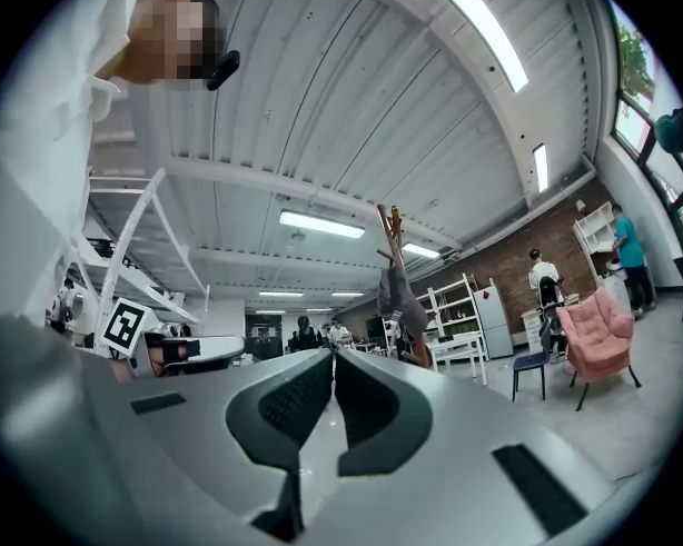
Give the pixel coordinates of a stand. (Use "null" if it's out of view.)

(392, 236)

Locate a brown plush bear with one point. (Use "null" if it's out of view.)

null

